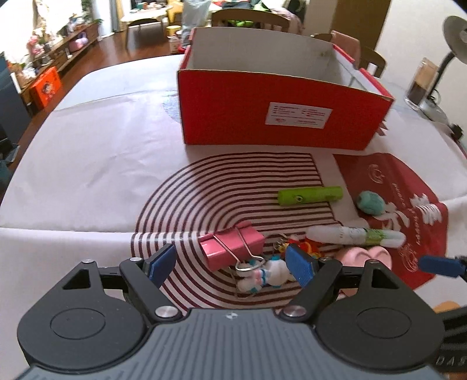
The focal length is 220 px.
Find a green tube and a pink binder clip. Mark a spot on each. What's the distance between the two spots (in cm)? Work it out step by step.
Green tube: at (299, 195), depth ≈ 22.5 cm
Pink binder clip: at (232, 245), depth ≈ 17.5 cm
Gap across the image ≈ 8.2 cm
Depth gap = 22.5 - 17.5 = 5.0 cm
Total distance = sqrt(gap across the image^2 + depth gap^2) = sqrt(8.2^2 + 5.0^2) = 9.6 cm
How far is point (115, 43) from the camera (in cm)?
262.7
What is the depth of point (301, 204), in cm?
23.6
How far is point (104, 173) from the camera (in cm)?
24.3
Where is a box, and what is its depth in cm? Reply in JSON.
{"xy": [250, 86], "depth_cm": 20.2}
